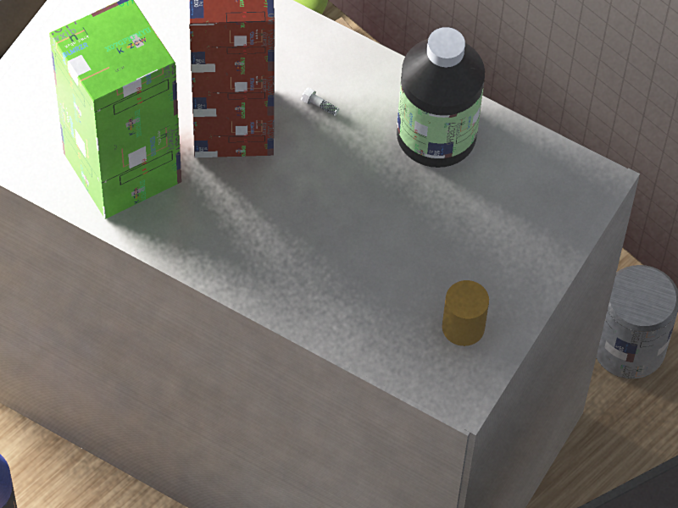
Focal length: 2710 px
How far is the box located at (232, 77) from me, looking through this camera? 218 cm.
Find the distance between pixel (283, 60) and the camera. 234 cm.
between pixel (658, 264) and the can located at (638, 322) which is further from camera Pixel (658, 264).
